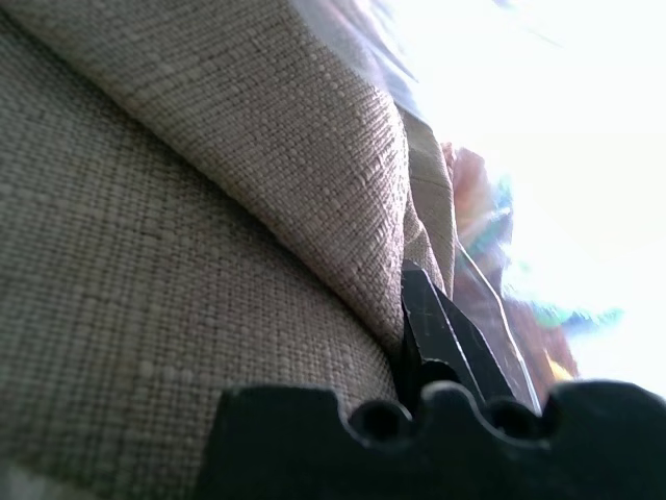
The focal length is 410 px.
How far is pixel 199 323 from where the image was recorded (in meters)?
0.064

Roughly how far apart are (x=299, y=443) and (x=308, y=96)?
2.16 inches

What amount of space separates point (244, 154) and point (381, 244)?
0.092 ft

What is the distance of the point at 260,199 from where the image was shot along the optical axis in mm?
64

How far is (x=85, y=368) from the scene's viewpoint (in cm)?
6.0

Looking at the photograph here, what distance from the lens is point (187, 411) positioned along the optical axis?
64 mm

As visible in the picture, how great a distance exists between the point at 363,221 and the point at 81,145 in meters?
0.047

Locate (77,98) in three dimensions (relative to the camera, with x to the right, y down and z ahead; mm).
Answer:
(-40, -24, 66)

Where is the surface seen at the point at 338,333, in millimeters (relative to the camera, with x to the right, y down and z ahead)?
(2, 14, 69)

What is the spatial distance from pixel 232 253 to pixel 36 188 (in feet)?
0.103

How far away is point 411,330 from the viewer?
7.0cm

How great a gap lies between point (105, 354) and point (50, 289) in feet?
0.044

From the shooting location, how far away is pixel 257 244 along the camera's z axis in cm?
6.7

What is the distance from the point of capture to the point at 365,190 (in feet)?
0.239

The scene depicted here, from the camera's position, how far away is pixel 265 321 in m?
0.065

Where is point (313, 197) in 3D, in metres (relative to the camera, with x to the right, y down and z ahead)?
(-0.002, -0.008, 0.067)

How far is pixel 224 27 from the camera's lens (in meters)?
0.067
